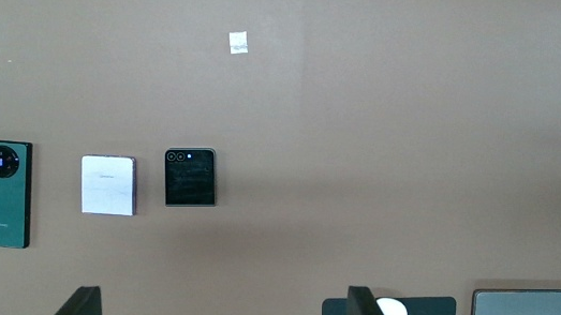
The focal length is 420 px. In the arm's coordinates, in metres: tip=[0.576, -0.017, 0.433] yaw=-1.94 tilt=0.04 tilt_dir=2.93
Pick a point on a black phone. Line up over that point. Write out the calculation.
Black phone: pixel (189, 166)
Going straight down, the gripper lands at: (242, 142)
Gap right in the picture: about -0.077 m
Gap up in the picture: about -0.033 m
Picture right, in the arm's axes = (cos(yaw), sin(yaw)) = (cos(-1.94), sin(-1.94)) = (-0.361, -0.933)
Picture up, in the arm's axes = (-sin(yaw), cos(yaw)) = (0.933, -0.361)
Move = gap right * picture right + gap up * picture up = -0.077 * (-0.361, -0.933) + (-0.033) * (0.933, -0.361) = (-0.003, 0.084) m
New position = tip + move = (0.576, -0.017) + (-0.003, 0.084) = (0.573, 0.067) m
Length of the move = sqrt((-0.003)^2 + 0.084^2) = 0.084 m
Lined up to begin with (within 0.02 m)? 0.084 >= 0.02, so no
